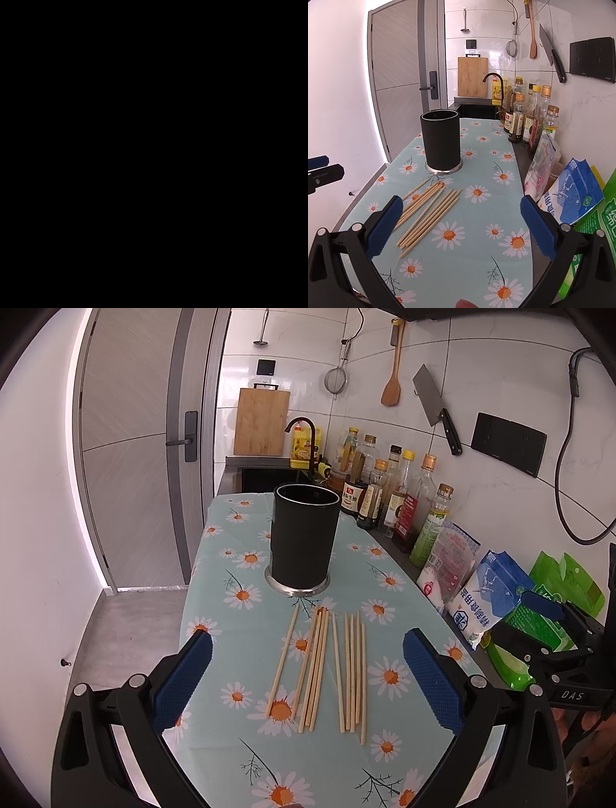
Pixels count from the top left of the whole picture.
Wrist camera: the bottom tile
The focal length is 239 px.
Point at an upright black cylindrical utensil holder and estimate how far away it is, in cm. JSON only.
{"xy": [304, 539], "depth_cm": 34.8}
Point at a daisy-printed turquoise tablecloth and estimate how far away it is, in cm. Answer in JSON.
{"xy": [239, 647], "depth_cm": 30.1}
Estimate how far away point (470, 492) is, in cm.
41.5
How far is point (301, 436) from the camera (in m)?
1.085
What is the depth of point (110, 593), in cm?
131.9
